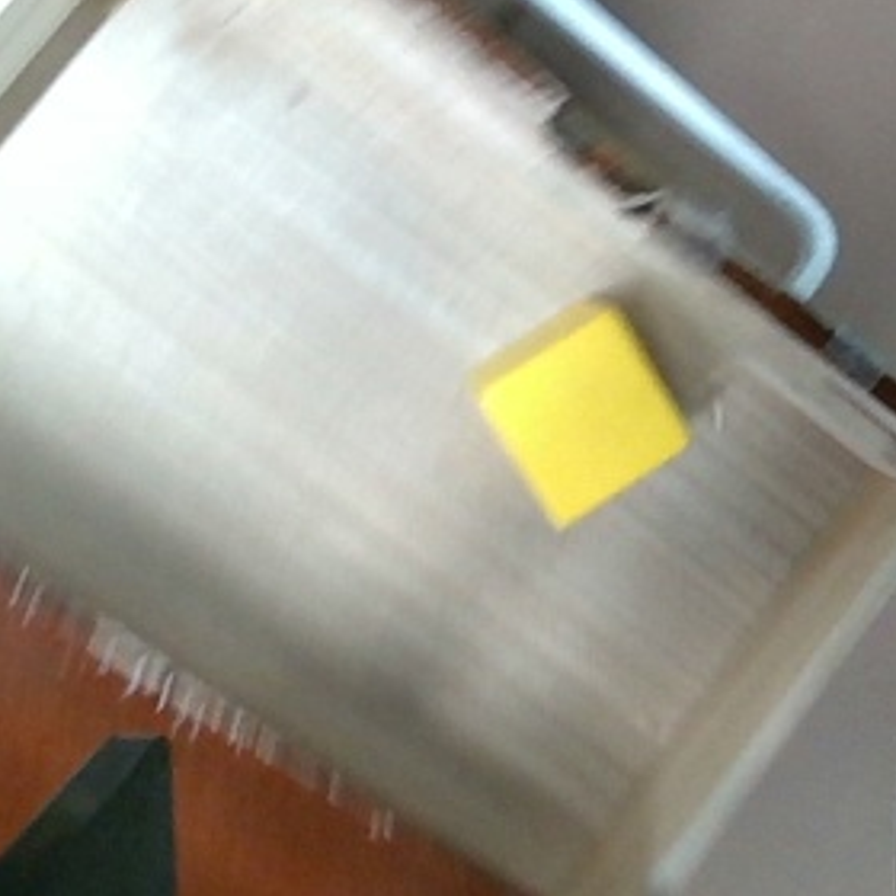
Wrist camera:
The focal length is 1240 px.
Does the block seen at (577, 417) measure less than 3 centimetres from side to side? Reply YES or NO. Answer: NO
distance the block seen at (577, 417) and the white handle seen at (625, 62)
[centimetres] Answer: 11.8 centimetres
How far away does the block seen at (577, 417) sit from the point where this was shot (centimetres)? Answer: 38.0 centimetres
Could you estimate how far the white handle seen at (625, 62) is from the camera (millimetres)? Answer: 407 millimetres
